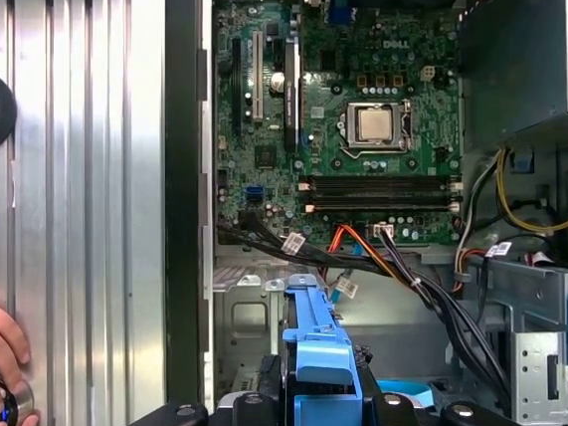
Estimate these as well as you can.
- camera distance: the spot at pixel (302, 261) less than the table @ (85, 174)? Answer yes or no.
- yes
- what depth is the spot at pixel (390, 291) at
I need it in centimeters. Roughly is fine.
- approx. 40 centimeters
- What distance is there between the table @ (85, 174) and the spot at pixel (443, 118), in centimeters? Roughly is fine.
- approx. 37 centimeters
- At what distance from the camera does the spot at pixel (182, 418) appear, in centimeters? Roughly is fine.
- approx. 10 centimeters
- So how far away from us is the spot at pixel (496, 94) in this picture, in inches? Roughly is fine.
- approx. 13 inches
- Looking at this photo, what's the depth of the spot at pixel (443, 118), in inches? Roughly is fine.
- approx. 15 inches
